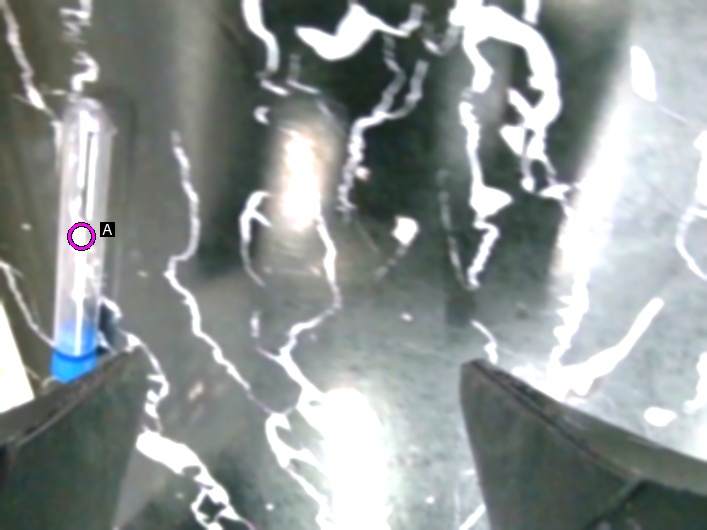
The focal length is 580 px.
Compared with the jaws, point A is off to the left.
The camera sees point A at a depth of 164 mm.
